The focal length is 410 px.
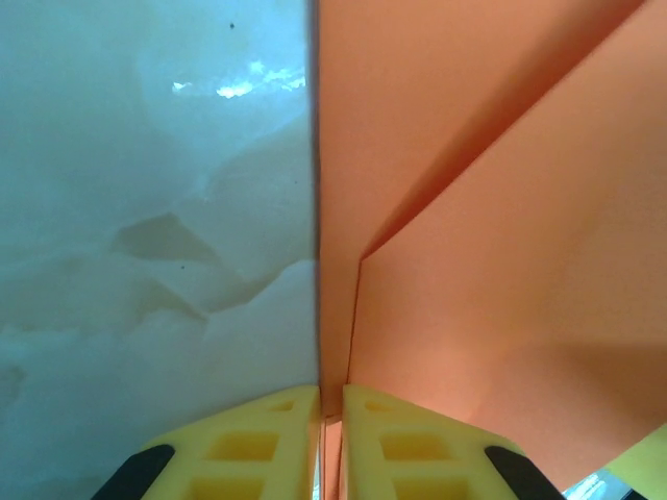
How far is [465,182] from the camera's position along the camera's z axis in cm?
9.0

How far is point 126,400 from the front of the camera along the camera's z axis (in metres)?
0.069

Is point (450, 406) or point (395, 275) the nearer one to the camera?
point (395, 275)

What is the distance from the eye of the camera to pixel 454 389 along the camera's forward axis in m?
0.116

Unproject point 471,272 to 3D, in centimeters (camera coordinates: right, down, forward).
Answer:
(3.6, 0.5, 10.2)

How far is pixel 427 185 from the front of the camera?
86mm

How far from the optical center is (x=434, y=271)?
0.313 feet

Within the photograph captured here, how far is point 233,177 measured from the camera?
0.065 metres

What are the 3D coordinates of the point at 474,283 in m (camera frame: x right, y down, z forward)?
(0.037, 0.008, 0.103)

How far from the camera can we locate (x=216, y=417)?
0.244ft

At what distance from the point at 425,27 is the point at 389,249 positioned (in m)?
0.042

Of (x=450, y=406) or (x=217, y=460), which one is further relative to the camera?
(x=450, y=406)

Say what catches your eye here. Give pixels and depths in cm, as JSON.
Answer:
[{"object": "orange paper", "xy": [489, 259], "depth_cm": 10.3}]

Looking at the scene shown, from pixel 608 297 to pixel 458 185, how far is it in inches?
2.50

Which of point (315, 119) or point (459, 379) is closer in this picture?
point (315, 119)

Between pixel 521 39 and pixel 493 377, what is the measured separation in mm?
89

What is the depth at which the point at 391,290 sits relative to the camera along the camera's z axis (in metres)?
0.092
